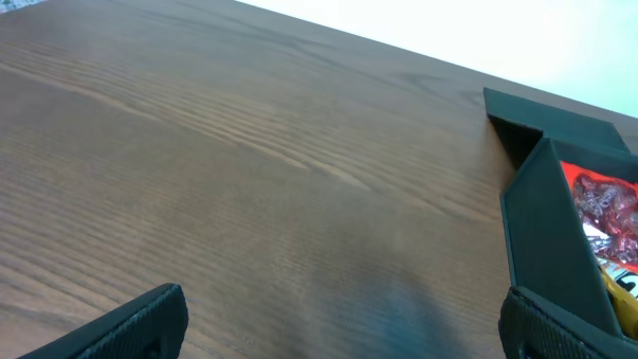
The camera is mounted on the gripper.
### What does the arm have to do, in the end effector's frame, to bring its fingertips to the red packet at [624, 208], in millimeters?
right by 229 millimeters; down by 67 millimeters; forward by 167 millimeters

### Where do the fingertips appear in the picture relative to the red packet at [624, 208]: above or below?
below

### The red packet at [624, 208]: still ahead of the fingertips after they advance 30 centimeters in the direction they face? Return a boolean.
false

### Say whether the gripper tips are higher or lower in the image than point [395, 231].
lower

